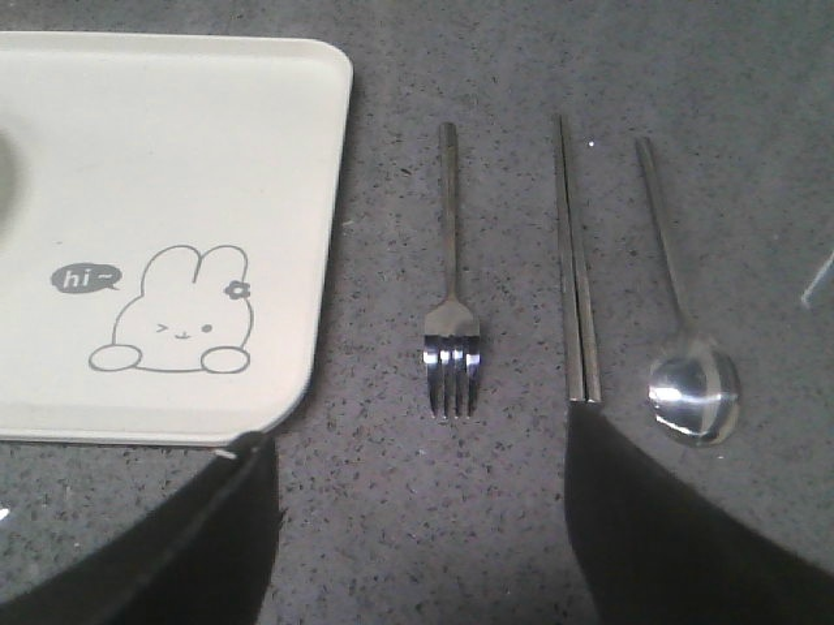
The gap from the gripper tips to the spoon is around nineteen centimetres.
